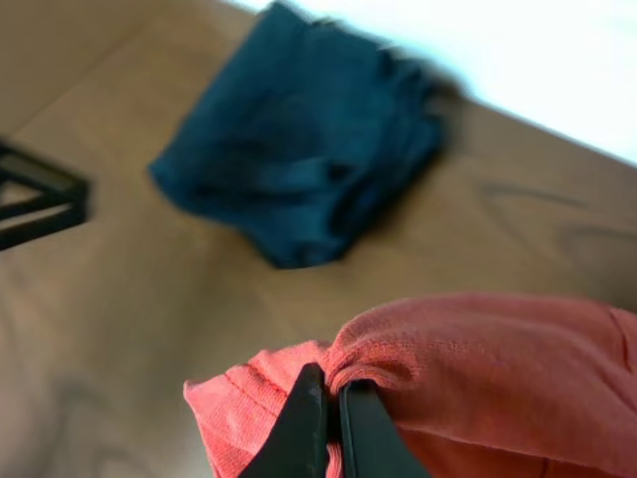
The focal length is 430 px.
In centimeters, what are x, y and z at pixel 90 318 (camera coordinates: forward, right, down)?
(52.6, -27.6, 9.6)

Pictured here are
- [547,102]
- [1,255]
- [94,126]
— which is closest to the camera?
[547,102]

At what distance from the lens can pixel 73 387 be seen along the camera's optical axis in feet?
1.599

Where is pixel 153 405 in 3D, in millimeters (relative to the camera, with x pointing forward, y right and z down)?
(449, -171, 173)

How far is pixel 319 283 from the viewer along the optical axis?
0.461 m

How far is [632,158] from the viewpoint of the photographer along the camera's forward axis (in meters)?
0.421

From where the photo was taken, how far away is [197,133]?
464 millimetres

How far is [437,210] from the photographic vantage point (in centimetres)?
46.2

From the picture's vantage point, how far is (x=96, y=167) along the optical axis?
0.660 metres

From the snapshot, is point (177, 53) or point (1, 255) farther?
point (177, 53)

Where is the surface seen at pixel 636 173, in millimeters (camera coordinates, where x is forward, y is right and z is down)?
(417, 317, -66)

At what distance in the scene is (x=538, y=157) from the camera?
0.456 metres

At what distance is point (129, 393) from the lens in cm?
46.4

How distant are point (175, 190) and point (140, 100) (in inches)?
13.24

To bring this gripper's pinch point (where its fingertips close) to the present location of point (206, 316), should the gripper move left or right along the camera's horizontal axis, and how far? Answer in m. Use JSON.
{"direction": "left", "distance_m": 0.126}

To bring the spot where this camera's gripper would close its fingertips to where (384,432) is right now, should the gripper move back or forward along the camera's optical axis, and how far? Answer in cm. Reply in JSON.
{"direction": "back", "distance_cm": 3.2}

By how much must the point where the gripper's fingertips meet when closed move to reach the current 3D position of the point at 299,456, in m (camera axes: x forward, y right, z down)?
(-0.037, -0.005, -0.005)

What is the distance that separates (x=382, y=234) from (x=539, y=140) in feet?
0.664

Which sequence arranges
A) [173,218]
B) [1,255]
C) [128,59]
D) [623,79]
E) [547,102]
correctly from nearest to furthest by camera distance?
[623,79], [547,102], [173,218], [1,255], [128,59]

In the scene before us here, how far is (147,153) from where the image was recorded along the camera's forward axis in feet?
2.103

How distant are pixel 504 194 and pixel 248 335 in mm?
308

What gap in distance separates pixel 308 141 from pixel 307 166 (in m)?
0.076

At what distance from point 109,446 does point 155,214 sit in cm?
27.9

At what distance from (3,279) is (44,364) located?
16.9 cm

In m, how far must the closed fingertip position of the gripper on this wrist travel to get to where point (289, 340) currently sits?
0.353

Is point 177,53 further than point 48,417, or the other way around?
point 177,53

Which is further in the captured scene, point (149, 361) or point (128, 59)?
point (128, 59)
